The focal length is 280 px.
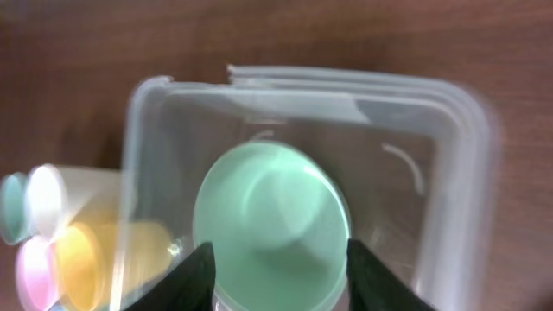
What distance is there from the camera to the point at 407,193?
18.8cm

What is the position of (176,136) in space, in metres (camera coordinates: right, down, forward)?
(-0.072, -0.013, 0.208)

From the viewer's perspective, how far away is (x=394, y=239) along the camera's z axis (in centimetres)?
19.2

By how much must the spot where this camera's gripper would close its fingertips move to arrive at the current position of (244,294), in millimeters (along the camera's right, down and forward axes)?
(-20, 62, 98)

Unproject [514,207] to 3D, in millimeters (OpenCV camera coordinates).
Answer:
(139, 31, 160)

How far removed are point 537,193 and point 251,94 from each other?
0.554 ft

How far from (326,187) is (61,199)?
0.797 feet

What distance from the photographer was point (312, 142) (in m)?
0.22

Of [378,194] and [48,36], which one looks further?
[48,36]

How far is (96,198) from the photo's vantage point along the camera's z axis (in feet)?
0.93

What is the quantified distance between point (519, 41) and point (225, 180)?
0.21 meters

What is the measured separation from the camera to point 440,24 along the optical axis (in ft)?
0.59

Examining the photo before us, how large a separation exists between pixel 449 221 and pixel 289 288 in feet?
0.37

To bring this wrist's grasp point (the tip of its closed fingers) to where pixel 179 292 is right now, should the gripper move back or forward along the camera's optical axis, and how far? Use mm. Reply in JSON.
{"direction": "back", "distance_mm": 29}

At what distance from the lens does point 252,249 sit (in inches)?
8.74

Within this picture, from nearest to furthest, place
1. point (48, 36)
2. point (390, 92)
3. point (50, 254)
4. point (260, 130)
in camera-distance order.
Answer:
point (390, 92) < point (260, 130) < point (50, 254) < point (48, 36)

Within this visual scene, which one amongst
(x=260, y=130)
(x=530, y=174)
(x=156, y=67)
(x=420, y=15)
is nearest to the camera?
(x=530, y=174)

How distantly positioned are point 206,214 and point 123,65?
0.26 m

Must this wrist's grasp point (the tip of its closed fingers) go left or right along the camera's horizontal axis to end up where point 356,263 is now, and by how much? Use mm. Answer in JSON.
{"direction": "right", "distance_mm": 23}

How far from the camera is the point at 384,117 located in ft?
0.64

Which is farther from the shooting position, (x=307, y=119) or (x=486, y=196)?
(x=307, y=119)

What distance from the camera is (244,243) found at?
0.732 feet

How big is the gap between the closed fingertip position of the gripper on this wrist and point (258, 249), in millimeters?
134

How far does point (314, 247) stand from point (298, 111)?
0.10 metres

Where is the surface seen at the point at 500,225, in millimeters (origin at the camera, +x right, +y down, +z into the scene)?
(133, 42, 163)

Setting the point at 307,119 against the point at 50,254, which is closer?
the point at 307,119

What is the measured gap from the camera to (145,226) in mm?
209
